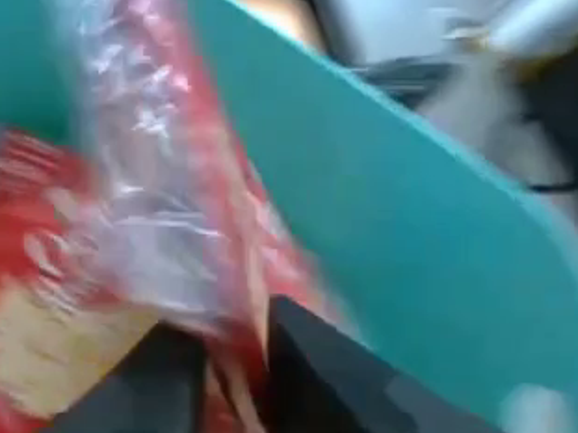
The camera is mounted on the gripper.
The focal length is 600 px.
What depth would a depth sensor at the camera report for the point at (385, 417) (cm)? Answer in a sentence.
The camera is 6.7cm from the point at (385, 417).
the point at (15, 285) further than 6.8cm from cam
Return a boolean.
True
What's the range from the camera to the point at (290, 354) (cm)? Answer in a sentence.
The depth is 8.8cm.
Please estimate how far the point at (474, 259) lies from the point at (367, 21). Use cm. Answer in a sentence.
It's about 189.7cm.
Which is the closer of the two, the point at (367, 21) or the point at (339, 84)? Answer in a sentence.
The point at (339, 84) is closer to the camera.
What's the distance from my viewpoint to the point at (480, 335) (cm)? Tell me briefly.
Roughly 28.8cm from the viewpoint.
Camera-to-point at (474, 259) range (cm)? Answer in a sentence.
Its depth is about 28.2cm.
